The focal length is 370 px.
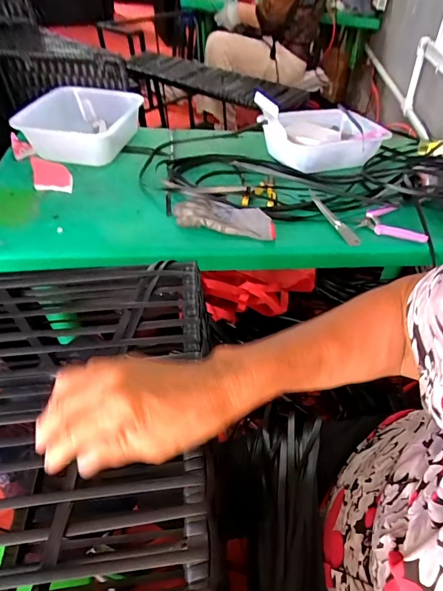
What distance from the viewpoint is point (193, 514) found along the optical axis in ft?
0.77

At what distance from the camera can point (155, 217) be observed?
2.593ft

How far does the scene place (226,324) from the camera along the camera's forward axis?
3.783 ft

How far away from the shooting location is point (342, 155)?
0.96m

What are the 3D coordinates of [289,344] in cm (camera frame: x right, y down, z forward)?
(5.8, 4.5, 29.8)

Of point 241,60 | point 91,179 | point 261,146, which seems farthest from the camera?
point 241,60

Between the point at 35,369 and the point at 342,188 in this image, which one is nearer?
the point at 35,369

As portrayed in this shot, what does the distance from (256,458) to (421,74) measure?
178.0 centimetres

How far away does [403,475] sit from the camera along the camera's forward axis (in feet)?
0.93

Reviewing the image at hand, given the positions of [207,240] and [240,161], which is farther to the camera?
[240,161]

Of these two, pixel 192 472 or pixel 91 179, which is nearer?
pixel 192 472

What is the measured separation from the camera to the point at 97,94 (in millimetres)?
1119

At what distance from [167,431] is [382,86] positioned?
2373 millimetres

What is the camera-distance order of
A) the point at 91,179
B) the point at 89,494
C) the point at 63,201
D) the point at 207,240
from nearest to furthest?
1. the point at 89,494
2. the point at 207,240
3. the point at 63,201
4. the point at 91,179

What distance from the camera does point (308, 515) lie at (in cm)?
35.1

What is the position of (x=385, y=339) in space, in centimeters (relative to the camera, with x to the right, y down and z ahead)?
(15.3, 4.3, 32.0)

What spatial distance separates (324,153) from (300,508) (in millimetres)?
806

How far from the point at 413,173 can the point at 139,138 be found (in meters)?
0.65

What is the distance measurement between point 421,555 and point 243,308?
0.96 m

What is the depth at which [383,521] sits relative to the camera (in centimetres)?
25.7

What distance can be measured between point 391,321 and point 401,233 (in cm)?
48.0

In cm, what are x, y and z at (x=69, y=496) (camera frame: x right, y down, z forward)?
(-11.0, 14.9, 25.3)

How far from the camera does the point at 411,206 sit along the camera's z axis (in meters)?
0.82
